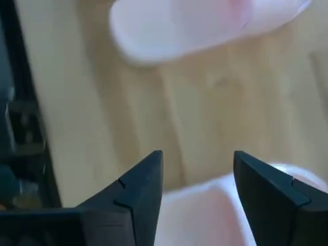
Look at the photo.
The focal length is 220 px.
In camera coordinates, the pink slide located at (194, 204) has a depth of 24.4 centimeters.
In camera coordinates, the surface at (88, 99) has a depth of 25.5 centimeters.
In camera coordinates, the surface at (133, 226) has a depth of 5.8 centimeters.
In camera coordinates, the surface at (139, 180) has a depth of 7.3 centimeters.
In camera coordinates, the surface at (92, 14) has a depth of 26.1 centimeters.
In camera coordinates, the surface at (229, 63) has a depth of 25.0 centimeters.
